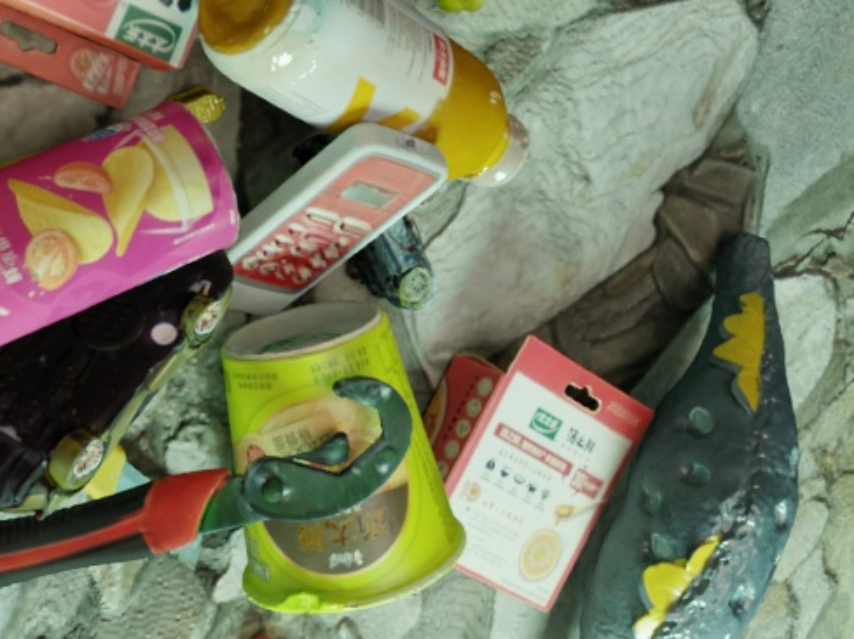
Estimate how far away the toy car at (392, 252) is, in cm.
77.8
